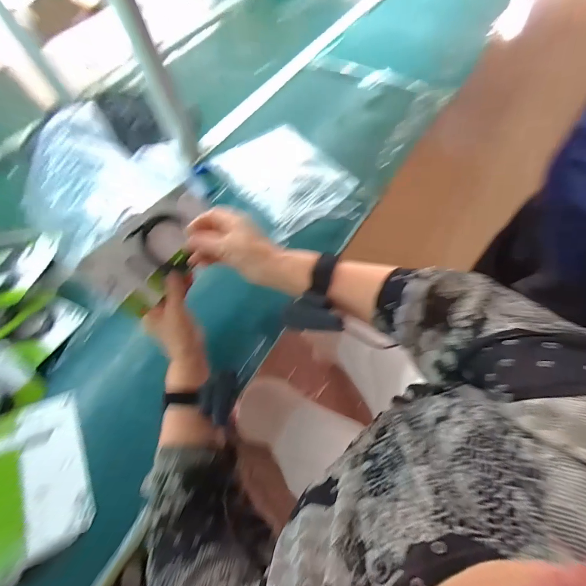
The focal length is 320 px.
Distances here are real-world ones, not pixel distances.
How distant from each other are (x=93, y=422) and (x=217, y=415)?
204 millimetres

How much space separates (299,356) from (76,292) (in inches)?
32.02

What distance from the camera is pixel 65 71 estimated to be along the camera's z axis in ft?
3.08

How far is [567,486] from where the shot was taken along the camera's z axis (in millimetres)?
150

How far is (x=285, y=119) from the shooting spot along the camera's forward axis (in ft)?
2.61

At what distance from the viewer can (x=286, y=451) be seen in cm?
64.1

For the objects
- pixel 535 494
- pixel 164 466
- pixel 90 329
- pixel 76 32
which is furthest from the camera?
pixel 76 32

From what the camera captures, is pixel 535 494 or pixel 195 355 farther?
pixel 195 355

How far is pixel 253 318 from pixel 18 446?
354 mm

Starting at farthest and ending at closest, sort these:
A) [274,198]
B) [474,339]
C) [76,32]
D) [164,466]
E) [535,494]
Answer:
[76,32]
[274,198]
[164,466]
[474,339]
[535,494]

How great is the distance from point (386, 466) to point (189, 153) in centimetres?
73.0

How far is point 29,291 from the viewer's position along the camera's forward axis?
53.2 centimetres

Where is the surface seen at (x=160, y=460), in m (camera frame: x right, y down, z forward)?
(-0.157, 0.198, 0.385)

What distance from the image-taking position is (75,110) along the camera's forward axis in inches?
25.60

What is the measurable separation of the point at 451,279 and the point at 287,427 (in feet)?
1.57

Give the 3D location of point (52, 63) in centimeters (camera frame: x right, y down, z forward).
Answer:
(-67.7, -64.9, 90.1)

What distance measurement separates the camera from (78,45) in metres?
1.01

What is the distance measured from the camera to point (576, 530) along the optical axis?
139mm

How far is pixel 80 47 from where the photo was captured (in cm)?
101.4

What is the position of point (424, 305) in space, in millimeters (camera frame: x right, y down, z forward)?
(134, 12, 314)

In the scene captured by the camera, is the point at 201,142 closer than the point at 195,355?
No

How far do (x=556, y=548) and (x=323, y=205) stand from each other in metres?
0.57

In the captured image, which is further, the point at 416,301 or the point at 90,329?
the point at 90,329
